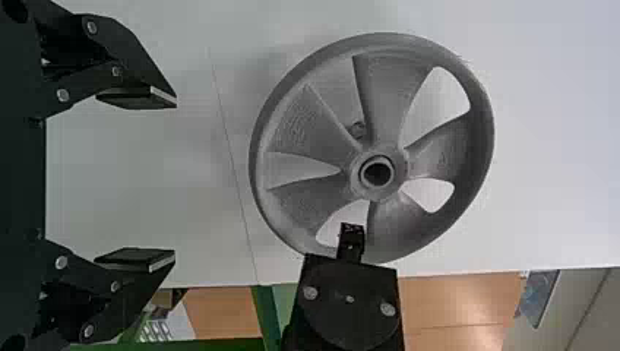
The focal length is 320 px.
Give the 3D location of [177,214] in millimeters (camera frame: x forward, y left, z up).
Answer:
(526, 220, -61)

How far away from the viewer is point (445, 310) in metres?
1.146

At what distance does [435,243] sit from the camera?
554 millimetres

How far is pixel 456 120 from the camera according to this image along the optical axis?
377 millimetres

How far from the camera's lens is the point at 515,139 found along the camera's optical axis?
0.455 meters

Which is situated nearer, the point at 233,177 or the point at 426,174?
the point at 426,174

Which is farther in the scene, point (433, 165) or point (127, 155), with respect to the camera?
point (127, 155)

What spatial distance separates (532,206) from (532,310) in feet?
3.273

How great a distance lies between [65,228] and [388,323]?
0.573 m

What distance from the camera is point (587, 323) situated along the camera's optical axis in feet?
4.766

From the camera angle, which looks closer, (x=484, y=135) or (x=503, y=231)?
(x=484, y=135)

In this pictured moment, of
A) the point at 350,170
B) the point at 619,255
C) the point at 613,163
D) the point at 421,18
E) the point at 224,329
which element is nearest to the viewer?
the point at 350,170

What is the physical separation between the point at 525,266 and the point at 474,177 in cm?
32.0

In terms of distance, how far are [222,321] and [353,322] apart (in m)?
1.093

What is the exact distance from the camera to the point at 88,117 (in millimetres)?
445

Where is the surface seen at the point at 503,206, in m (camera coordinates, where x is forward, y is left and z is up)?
(0.514, -0.319, -0.048)

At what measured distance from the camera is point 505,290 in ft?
3.583

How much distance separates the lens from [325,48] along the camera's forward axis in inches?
11.57

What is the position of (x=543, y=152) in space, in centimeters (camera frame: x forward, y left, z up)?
(46.6, -34.8, 3.7)

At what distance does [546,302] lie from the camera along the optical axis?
1156 millimetres

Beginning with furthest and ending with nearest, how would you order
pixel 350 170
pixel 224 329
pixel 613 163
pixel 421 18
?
pixel 224 329 > pixel 613 163 > pixel 421 18 > pixel 350 170

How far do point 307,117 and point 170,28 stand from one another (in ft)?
0.703

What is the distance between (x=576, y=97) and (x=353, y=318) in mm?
436
